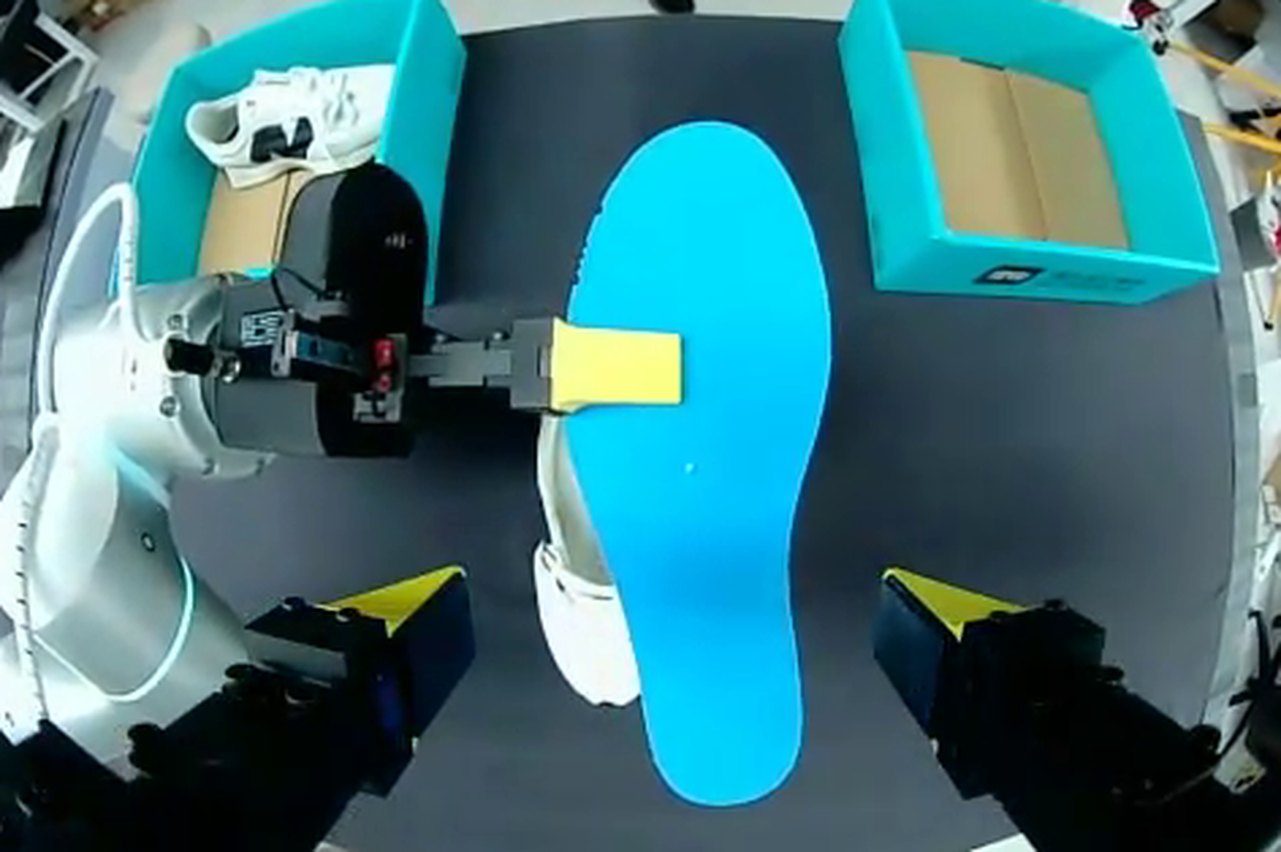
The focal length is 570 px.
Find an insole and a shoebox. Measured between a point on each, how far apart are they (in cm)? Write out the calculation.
Insole: at (698, 253), depth ≈ 17.7 cm
Shoebox: at (1024, 150), depth ≈ 52.7 cm
Gap in the image plane ≈ 44.2 cm
Depth gap = 52.7 - 17.7 = 35.0 cm
Distance = sqrt(gap in the image plane^2 + depth gap^2) = sqrt(44.2^2 + 35.0^2) = 56.4 cm
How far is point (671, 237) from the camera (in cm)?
17.8
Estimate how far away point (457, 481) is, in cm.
48.6
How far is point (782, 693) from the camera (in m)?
0.181
